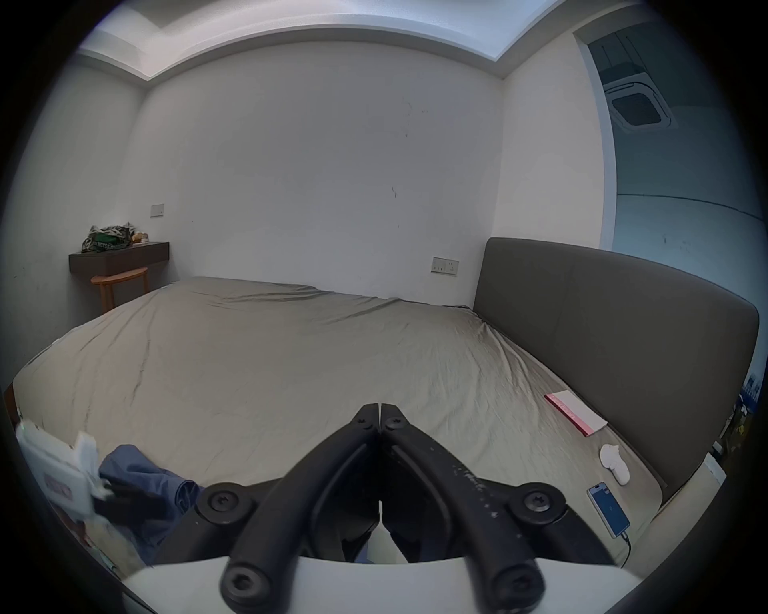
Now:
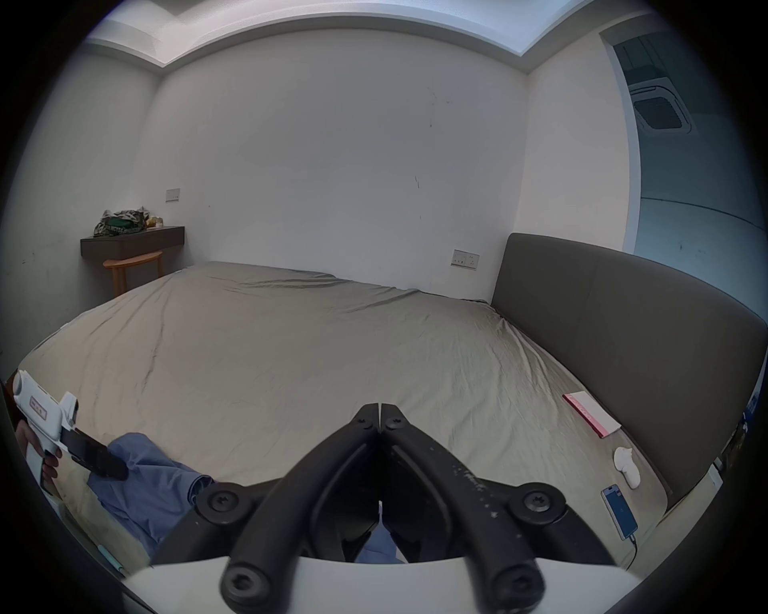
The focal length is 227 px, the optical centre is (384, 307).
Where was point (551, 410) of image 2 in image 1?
[531, 411]
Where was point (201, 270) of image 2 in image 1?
[186, 285]
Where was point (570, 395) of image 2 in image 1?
[552, 395]
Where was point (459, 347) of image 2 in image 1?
[438, 353]
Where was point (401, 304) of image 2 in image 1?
[382, 313]
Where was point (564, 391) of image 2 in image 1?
[546, 392]
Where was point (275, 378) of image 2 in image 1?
[255, 389]
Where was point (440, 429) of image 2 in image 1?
hidden
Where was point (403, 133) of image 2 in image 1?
[380, 144]
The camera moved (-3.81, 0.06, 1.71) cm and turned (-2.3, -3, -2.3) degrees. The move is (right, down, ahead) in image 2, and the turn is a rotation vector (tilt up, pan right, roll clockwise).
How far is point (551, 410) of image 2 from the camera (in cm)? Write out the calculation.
In image 1: (531, 411)
Lens distortion: too large to triangulate
Depth by eye ≈ 48.1 cm
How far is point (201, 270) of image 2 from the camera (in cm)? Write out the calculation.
In image 1: (186, 285)
Lens distortion: too large to triangulate
Depth by eye ≈ 105.9 cm
